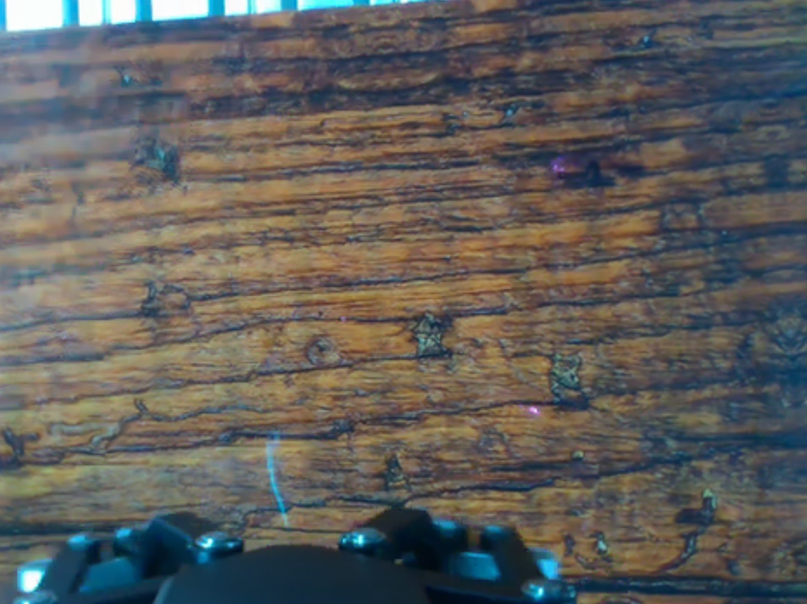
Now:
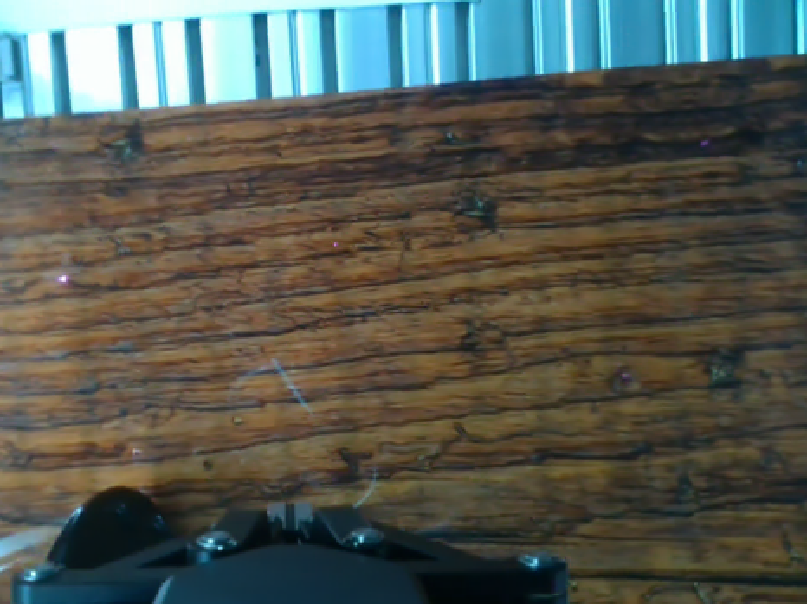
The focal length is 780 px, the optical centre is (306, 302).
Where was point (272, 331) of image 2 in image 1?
out of view
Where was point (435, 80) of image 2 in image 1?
[111, 18]
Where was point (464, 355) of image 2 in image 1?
[146, 322]
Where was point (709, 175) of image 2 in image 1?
[409, 125]
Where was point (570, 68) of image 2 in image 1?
[257, 9]
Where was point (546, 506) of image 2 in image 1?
[238, 493]
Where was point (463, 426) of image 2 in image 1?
[143, 402]
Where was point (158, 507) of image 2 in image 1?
out of view
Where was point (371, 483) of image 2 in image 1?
[38, 469]
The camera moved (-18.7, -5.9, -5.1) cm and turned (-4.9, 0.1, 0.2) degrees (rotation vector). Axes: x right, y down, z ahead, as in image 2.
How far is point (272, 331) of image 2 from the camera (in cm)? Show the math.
In image 1: out of view, so can't triangulate
Estimated depth ~ 47.7 cm
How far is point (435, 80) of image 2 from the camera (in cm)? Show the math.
In image 1: (111, 18)
Lens distortion: small
With the camera's turn undone = (111, 18) rotated by (4.9, -0.1, -0.2) degrees = (101, -60)
Parallax in x = 101 - 435 = -334 px
Pixels from centre = 101 - 306 = -205 px
Depth = (focal length * move right - pixels from centre * move ahead) / parallax = (780 * (-18.7) - (-205) * (-5.1)) / (-334) = (-14586 - 1045.5) / (-334) = -15631.5 / (-334) = 46.8 cm
